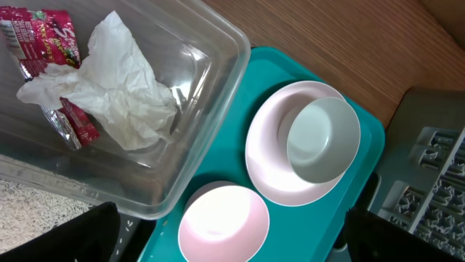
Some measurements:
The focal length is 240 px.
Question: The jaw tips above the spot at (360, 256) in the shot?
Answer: yes

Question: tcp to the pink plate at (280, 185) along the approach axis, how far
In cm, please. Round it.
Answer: 22

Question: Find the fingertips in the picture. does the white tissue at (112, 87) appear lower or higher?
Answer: higher

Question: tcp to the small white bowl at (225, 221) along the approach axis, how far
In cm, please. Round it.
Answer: 18

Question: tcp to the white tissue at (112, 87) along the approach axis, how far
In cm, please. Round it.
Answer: 16

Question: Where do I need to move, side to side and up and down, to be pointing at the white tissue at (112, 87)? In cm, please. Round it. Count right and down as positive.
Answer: (-12, -1)

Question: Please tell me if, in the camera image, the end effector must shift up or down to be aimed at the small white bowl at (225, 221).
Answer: down

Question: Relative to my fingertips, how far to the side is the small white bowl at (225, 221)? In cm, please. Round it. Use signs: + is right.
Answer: -1

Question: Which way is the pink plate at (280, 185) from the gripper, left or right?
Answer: right

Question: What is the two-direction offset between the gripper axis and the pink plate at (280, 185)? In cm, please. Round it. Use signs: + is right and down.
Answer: (7, 16)

